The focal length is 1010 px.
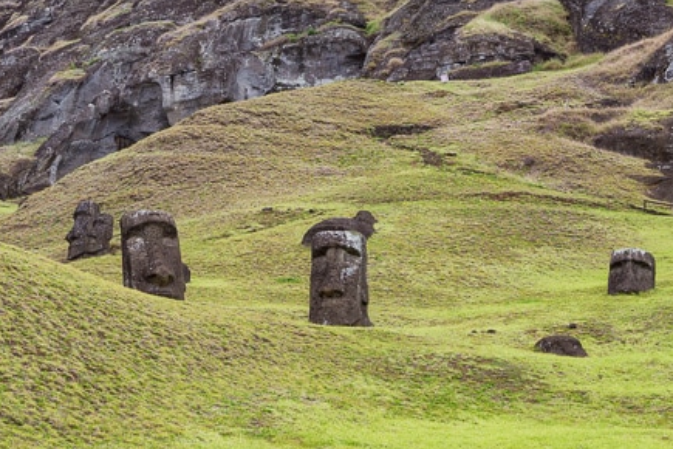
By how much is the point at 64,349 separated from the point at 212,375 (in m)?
3.90

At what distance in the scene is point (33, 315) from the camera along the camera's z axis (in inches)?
1020

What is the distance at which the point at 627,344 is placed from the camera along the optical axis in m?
33.6

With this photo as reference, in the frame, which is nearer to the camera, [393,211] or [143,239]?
[143,239]

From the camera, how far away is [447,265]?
158 feet

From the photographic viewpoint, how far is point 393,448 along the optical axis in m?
21.8

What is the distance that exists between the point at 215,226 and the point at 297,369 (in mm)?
30409

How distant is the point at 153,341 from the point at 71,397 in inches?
198

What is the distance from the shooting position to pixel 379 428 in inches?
950

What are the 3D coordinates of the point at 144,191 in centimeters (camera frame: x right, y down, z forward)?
(-1294, -224, 6839)

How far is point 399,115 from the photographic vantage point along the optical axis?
80008 mm

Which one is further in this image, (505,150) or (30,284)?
(505,150)

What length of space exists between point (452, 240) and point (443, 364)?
22.8 metres

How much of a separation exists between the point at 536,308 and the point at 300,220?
19.4 m

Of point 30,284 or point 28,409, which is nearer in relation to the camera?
point 28,409

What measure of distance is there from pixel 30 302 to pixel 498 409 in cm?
1259

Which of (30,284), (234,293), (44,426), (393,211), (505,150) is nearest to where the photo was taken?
(44,426)

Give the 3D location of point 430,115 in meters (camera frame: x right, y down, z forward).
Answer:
(7.38, -8.52, 79.52)

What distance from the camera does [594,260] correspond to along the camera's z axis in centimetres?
4965

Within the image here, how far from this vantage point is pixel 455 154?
2726 inches

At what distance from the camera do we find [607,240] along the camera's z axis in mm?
52748

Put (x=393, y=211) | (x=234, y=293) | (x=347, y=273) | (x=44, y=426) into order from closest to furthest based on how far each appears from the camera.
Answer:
(x=44, y=426) → (x=347, y=273) → (x=234, y=293) → (x=393, y=211)

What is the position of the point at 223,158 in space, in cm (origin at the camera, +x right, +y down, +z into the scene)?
(-805, -468, 7235)
